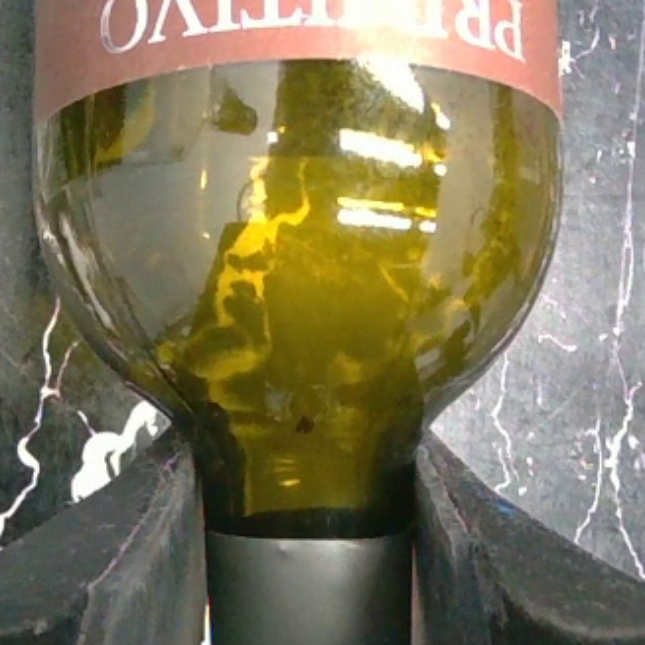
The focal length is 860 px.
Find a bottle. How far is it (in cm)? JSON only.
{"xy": [294, 111], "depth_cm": 9.2}
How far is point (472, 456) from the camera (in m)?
0.255
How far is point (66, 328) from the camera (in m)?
0.222
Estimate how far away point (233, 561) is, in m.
0.108
